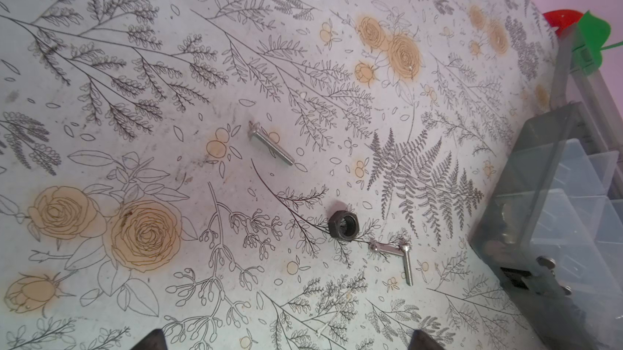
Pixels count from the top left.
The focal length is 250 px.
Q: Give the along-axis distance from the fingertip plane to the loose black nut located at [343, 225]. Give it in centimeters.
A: Approximately 10.3 centimeters.
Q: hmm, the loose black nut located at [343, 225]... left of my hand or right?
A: Right.
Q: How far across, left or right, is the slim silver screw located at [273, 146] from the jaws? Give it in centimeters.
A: 1.3 centimeters to the left.
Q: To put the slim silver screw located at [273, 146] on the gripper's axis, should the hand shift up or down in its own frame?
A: Up.
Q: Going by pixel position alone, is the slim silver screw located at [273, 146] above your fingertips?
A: Yes.
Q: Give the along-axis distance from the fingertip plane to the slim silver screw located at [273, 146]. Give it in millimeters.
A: Approximately 110 millimeters.
